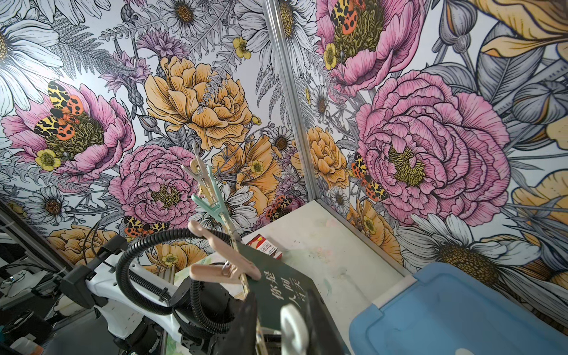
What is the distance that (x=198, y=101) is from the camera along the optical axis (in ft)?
2.295

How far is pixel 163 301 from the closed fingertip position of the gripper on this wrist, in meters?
0.313

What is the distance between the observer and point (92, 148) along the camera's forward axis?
2.084ft

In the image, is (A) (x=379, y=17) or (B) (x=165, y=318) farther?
(A) (x=379, y=17)

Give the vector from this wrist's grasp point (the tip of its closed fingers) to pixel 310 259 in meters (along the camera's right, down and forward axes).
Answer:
(0.112, 0.192, 0.604)

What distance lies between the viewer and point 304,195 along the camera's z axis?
1.007 metres

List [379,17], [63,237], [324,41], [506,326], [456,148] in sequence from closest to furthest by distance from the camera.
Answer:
1. [506,326]
2. [456,148]
3. [379,17]
4. [324,41]
5. [63,237]

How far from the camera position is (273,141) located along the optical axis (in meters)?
0.850

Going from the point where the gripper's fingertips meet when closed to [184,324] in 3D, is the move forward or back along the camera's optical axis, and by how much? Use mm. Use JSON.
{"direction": "forward", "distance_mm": 195}

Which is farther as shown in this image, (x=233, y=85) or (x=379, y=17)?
(x=233, y=85)

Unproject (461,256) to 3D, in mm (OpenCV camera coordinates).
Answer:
(392, 140, 424)

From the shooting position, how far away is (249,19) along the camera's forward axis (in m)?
0.674

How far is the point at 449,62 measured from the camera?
0.315 meters

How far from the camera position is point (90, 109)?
60.2cm

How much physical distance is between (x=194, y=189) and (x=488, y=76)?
833mm

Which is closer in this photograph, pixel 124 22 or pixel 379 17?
pixel 379 17

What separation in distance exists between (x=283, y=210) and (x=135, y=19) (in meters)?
0.827

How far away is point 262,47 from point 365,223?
2.315 ft

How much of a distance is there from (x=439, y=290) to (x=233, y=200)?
2.367 ft

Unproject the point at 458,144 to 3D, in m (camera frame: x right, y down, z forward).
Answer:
(0.316, -0.068, 0.348)

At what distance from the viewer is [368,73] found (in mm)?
462

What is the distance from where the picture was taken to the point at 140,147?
0.682 metres

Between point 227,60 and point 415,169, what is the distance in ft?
2.168

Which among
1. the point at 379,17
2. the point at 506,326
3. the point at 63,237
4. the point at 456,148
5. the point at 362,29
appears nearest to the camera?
the point at 506,326

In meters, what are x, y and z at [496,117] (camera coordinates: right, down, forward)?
(0.318, -0.093, 0.289)

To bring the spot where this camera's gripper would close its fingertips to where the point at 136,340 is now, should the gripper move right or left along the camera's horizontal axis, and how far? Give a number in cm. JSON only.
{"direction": "left", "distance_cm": 38.7}

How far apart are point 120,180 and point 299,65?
0.733m
